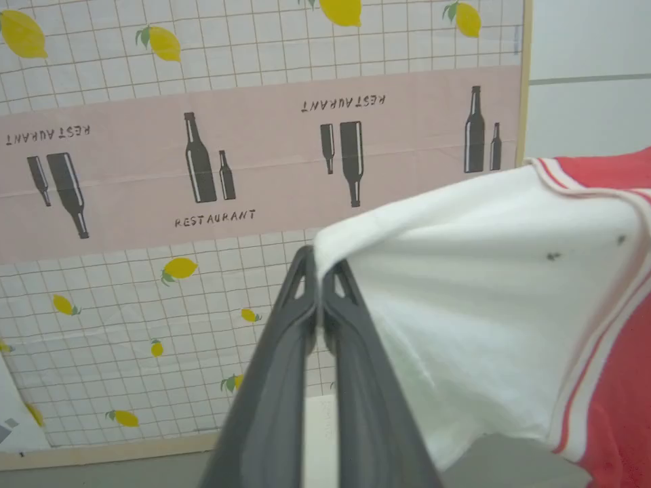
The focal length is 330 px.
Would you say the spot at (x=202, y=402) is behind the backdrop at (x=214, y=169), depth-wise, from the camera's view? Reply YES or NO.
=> YES
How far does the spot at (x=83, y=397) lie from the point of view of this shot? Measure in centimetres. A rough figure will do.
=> In this image, the depth of the spot at (x=83, y=397) is roughly 80 centimetres.
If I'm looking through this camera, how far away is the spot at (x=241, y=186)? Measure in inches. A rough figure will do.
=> Along the camera's viewing axis, the spot at (x=241, y=186) is 27 inches out.
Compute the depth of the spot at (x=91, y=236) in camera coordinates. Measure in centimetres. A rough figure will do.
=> The spot at (x=91, y=236) lies at roughly 67 centimetres from the camera.
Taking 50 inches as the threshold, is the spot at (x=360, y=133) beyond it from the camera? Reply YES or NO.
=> NO
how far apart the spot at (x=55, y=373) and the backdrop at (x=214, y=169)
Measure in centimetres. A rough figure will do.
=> Measured in 3D, the distance from the spot at (x=55, y=373) to the backdrop at (x=214, y=169) is 65 centimetres.
